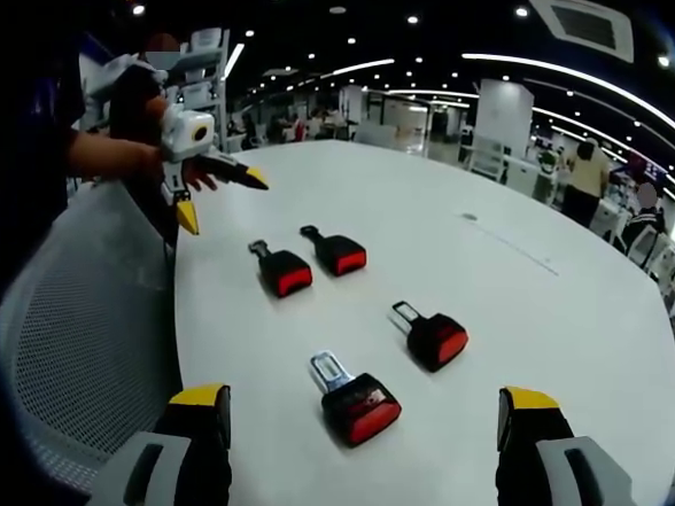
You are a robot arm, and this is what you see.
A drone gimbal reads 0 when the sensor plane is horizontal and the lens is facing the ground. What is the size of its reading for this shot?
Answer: 57 degrees
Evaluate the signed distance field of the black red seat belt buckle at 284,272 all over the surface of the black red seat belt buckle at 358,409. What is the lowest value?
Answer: 0.09 m
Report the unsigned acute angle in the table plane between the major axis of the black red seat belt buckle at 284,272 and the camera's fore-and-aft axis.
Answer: 41 degrees
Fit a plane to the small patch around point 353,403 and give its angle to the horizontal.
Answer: 5 degrees
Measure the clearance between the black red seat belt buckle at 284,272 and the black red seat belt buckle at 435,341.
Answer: 0.10 m
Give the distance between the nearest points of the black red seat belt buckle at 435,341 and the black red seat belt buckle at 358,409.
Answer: 0.06 m
